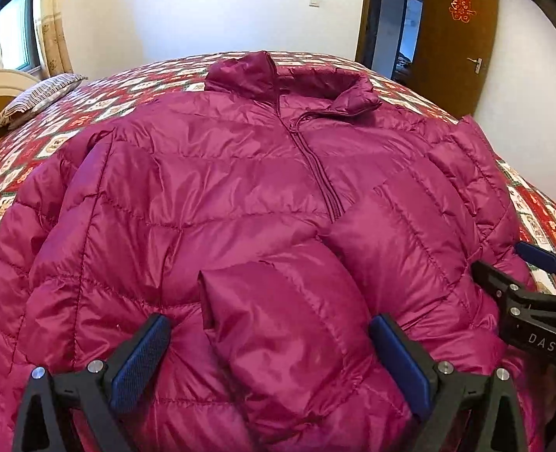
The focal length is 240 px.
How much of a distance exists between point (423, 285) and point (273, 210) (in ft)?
0.290

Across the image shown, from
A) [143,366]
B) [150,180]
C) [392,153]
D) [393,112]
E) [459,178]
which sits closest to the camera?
[143,366]

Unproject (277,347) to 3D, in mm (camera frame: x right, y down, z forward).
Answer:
(0, 39, 71)

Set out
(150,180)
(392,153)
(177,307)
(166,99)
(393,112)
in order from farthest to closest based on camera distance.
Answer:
1. (393,112)
2. (166,99)
3. (392,153)
4. (150,180)
5. (177,307)

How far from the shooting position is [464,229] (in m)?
0.123

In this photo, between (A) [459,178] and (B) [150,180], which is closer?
(B) [150,180]

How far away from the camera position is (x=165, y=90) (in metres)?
0.397

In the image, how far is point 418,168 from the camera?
15.7 cm

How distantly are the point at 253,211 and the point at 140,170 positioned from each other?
7.4cm

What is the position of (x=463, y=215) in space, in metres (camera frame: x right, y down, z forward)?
(0.127, -0.010, 0.129)

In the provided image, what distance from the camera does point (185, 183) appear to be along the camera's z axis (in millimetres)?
134

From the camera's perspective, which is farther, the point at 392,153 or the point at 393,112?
the point at 393,112

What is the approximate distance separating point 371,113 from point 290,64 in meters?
0.531

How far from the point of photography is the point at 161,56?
144.9 cm

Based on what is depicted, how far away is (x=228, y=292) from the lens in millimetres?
82

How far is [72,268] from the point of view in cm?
7.4

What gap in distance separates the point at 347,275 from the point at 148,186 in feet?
0.388

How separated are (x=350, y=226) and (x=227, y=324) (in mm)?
76

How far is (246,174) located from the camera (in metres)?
0.154

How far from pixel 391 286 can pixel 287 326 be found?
0.058m

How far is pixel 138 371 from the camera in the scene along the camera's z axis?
6.2 cm

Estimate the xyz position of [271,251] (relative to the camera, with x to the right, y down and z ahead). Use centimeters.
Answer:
(-0.3, 1.2, 11.2)

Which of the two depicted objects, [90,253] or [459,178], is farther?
[459,178]
